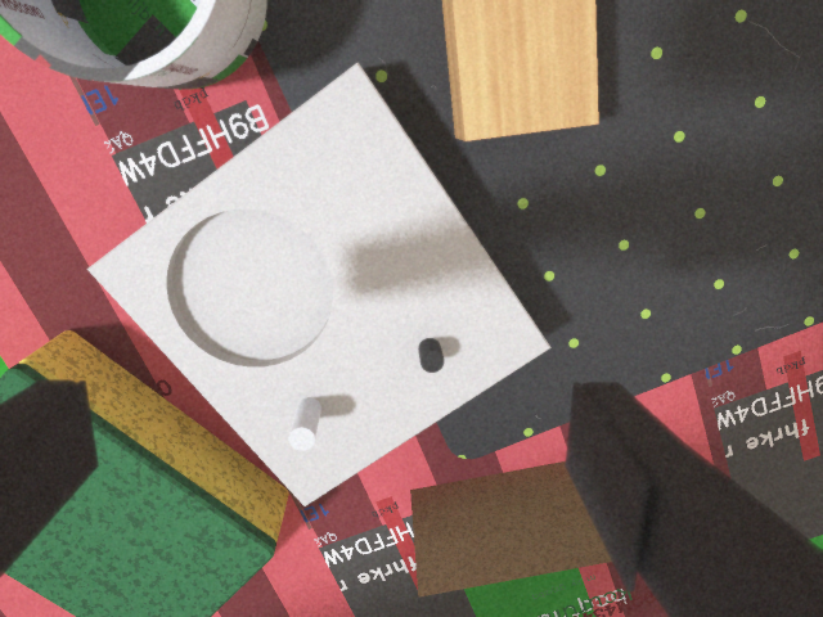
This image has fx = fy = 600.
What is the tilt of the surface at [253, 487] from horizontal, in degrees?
90°

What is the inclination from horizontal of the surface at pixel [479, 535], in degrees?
90°

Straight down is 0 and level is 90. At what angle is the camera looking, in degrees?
18°

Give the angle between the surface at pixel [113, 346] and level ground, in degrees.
0°

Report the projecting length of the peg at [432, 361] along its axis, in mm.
10 mm

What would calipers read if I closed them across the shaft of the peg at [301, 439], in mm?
7 mm

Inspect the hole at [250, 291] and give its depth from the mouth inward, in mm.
5 mm

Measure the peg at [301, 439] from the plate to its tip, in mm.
19 mm

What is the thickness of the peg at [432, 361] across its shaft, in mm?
7 mm

